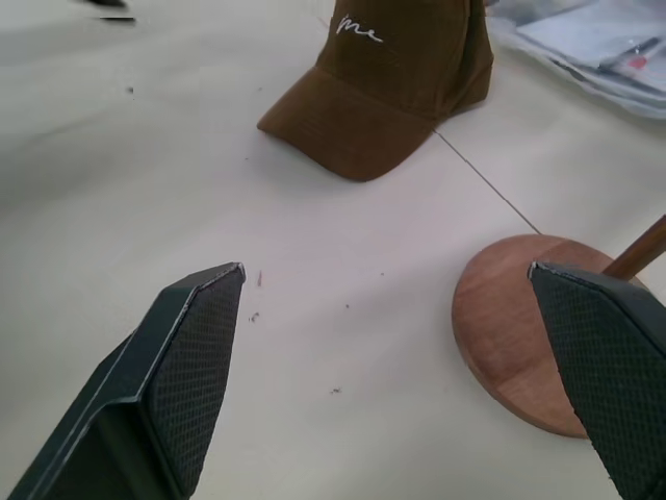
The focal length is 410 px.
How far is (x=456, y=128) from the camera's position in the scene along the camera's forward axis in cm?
40.8

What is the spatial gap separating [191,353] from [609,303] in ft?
0.241

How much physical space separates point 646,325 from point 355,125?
315 millimetres

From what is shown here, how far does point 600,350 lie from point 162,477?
7.8 centimetres

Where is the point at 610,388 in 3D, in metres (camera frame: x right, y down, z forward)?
(0.049, 0.024, 0.072)

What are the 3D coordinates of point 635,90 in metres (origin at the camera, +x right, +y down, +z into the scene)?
(0.303, -0.158, 0.402)

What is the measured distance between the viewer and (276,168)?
36.7 centimetres

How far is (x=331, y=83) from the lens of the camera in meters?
0.362

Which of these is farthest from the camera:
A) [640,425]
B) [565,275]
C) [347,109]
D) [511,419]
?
[347,109]

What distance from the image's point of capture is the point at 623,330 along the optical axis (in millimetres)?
68

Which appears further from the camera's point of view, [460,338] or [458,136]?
[458,136]

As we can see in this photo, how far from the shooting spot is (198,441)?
0.236 ft

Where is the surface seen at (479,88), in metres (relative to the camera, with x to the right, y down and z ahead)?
(0.150, -0.162, 0.409)

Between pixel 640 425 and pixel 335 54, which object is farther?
pixel 335 54

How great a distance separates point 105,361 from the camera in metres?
0.063

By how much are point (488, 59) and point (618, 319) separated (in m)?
0.395

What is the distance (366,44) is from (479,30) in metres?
0.113

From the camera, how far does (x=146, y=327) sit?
68 millimetres

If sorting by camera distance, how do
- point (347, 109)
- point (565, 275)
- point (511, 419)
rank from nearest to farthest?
1. point (565, 275)
2. point (511, 419)
3. point (347, 109)

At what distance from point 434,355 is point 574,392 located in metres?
0.190

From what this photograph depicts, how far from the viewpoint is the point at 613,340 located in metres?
0.071

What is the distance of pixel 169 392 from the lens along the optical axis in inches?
2.47

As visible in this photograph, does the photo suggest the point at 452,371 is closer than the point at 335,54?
Yes
